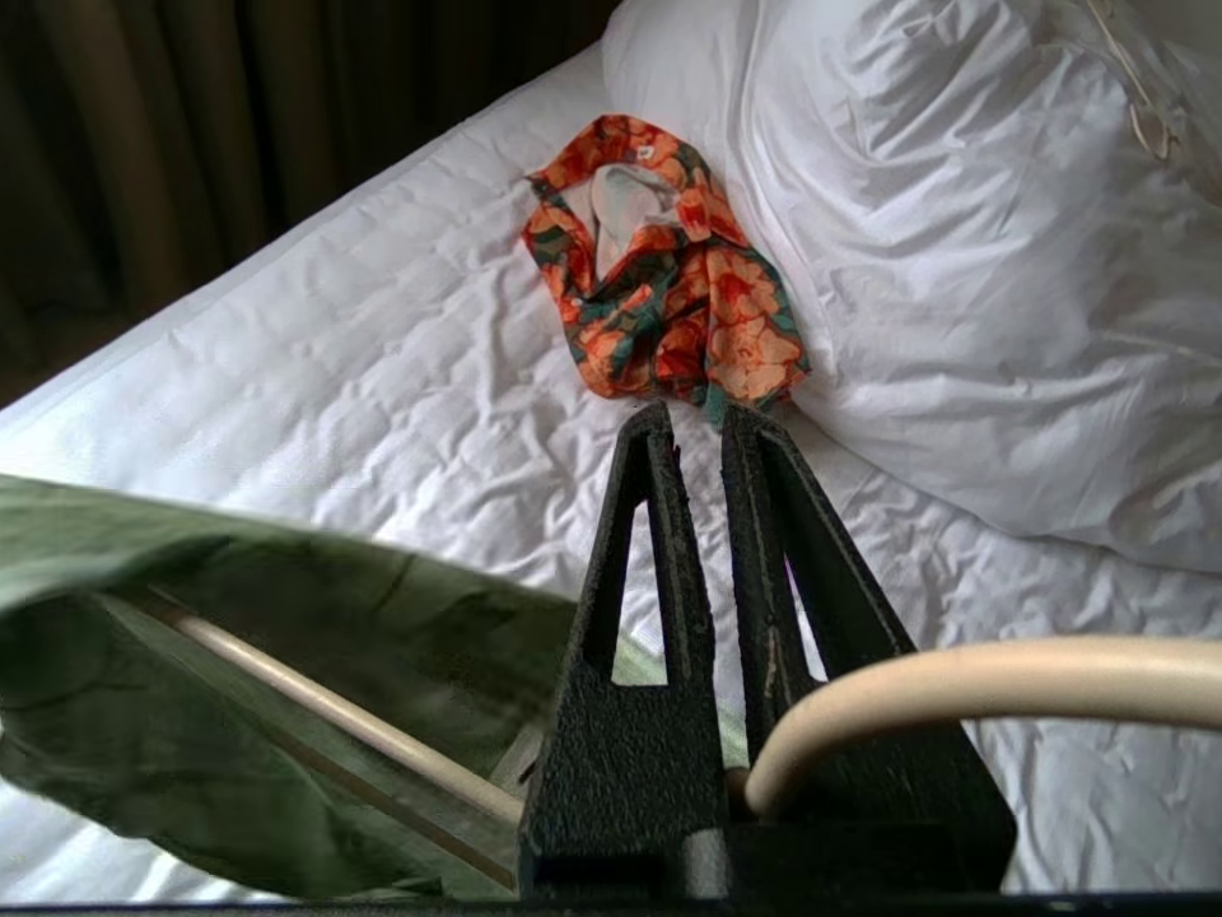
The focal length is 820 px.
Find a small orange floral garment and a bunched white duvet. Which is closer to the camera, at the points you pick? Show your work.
Small orange floral garment: pixel (670, 299), depth: about 83.8 cm
Bunched white duvet: pixel (1045, 292), depth: about 76.1 cm
Compare the depths: 76.1 < 83.8
Closer to the camera: bunched white duvet
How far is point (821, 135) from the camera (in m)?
0.84
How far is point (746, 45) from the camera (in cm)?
95.4
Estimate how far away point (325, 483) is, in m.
0.76
